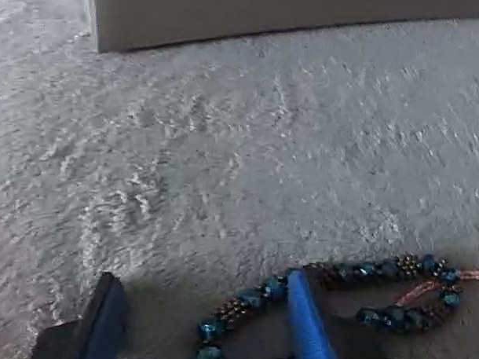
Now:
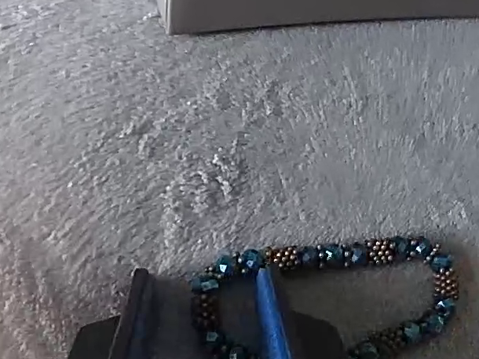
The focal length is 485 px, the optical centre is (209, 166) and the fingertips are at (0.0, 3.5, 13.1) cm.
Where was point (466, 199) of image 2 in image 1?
[399, 211]
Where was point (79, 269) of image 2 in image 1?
[0, 289]
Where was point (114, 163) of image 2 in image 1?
[36, 185]
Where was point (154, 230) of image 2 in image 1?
[73, 251]
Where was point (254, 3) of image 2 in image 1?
[184, 17]
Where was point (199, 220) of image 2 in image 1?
[117, 239]
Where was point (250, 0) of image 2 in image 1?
[180, 14]
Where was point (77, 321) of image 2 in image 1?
out of view
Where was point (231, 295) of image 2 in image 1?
[147, 312]
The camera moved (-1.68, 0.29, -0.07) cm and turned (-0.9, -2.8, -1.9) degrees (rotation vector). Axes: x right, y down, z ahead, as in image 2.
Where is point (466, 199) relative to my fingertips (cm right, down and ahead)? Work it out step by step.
Match in image 1: (399, 211)
Lens distortion: too large to triangulate
Depth ≈ 14.3 cm
Right of the camera ≈ 8.4 cm
Down from the camera ≈ 1.1 cm
Offset = (right, down, depth) − fingertips = (8.4, 1.1, 14.3) − (0.0, 3.5, 13.1) = (8.4, -2.4, 1.2) cm
If I closed now, would that point be between the fingertips? no
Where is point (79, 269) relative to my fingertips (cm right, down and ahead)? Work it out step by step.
Match in image 1: (0, 289)
Lens distortion: too large to triangulate
Depth ≈ 12.0 cm
Right of the camera ≈ -3.4 cm
Down from the camera ≈ 2.7 cm
Offset = (right, down, depth) − fingertips = (-3.4, 2.7, 12.0) − (0.0, 3.5, 13.1) = (-3.4, -0.8, -1.1) cm
If I closed now, would that point be between the fingertips? maybe
